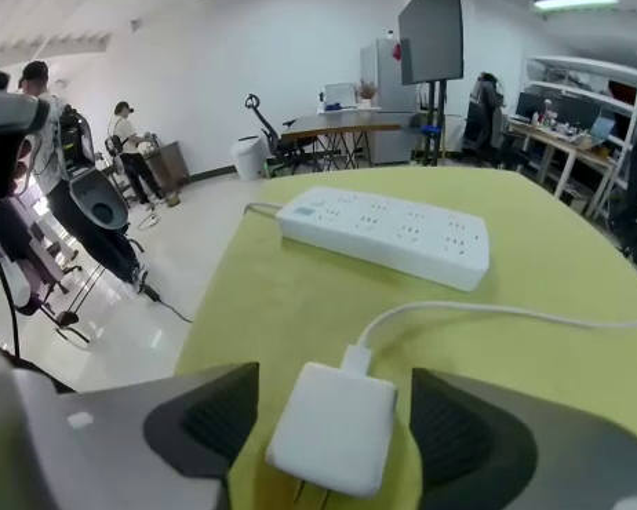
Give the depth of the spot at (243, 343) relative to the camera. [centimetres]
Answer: Estimated at 14.8 cm.
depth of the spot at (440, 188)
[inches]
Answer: About 12.1 in from the camera.
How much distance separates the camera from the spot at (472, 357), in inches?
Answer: The spot at (472, 357) sits about 4.4 in away.
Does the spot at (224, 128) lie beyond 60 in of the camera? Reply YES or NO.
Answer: YES
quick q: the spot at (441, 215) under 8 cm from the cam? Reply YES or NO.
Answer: NO
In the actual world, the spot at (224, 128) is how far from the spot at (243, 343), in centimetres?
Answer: Just about 352.5 cm.
